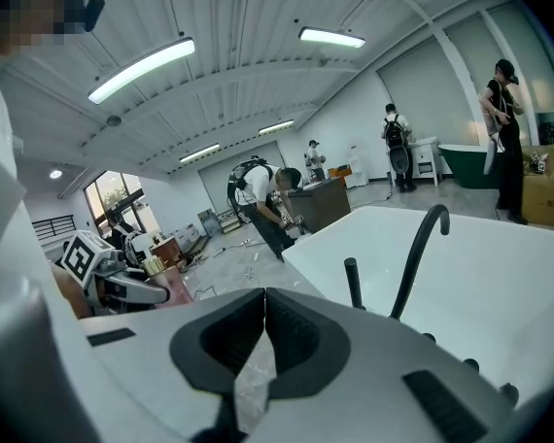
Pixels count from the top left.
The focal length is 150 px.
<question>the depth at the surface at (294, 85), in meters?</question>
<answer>Close to 2.60 m.</answer>
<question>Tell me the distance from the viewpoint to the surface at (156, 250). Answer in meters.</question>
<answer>Around 2.55 m.</answer>
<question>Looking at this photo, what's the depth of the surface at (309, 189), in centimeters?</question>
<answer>It's about 164 cm away.</answer>
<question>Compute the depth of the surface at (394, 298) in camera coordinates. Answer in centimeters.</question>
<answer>The depth is 71 cm.</answer>
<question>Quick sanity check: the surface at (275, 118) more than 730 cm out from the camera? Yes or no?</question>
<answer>No</answer>
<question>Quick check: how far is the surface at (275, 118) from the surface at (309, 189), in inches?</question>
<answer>approx 133 in</answer>
